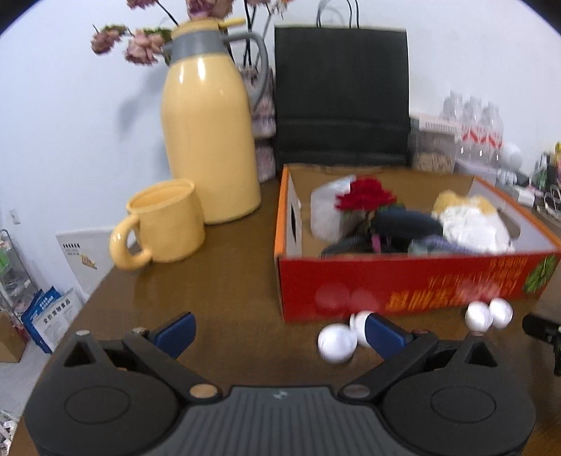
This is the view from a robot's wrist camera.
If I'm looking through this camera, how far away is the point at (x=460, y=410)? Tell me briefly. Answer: The camera is 43 millimeters from the point at (x=460, y=410).
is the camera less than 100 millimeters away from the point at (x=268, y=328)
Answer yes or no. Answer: No
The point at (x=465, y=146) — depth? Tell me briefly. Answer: About 467 millimeters from the camera.
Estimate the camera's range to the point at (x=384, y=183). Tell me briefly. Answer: Around 368 millimeters.
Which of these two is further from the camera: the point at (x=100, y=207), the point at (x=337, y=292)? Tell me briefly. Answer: That's the point at (x=100, y=207).
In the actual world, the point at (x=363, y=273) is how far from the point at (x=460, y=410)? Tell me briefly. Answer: 140 millimeters or so.
